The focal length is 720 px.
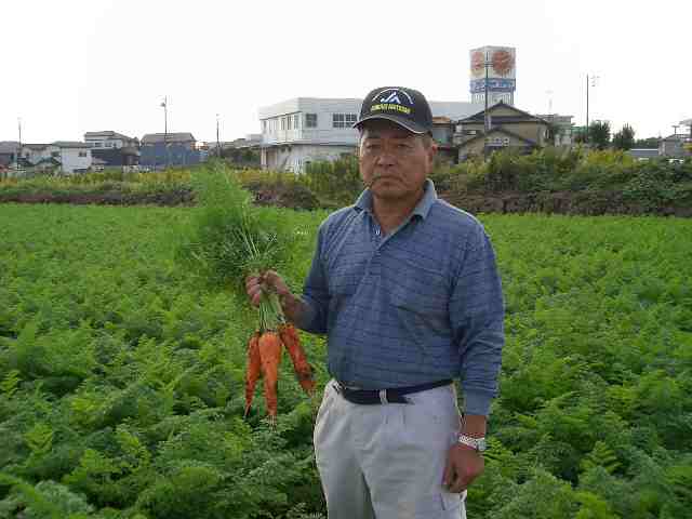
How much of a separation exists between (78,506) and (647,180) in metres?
30.2

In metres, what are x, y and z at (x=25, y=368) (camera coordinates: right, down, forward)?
(-3.01, 1.02, 6.72)

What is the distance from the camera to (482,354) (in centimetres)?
304

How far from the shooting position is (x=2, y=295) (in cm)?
943

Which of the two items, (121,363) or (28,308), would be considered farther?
(28,308)

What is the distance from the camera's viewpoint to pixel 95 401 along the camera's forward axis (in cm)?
543

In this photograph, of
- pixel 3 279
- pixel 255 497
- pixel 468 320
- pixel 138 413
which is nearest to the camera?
pixel 468 320

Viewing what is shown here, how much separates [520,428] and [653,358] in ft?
6.75

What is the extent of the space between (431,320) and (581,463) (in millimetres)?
2393

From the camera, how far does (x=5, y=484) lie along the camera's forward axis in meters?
4.33

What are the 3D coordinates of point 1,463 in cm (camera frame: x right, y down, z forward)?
(-220, 130, 457)

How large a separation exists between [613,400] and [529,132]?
59.5 metres

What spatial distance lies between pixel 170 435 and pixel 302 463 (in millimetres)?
906

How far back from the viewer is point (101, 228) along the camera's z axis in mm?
21594

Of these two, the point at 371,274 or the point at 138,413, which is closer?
the point at 371,274

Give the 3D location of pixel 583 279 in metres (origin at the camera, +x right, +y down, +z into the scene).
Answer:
(4.08, 0.34, 12.30)

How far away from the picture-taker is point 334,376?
3430 millimetres

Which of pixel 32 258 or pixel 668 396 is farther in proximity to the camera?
pixel 32 258

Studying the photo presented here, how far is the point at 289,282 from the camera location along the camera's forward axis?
432 cm

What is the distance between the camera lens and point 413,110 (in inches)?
124

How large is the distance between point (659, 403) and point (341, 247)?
3.60 m

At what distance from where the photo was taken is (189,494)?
14.4 feet

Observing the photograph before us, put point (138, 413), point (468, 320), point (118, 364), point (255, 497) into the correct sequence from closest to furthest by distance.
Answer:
point (468, 320) < point (255, 497) < point (138, 413) < point (118, 364)
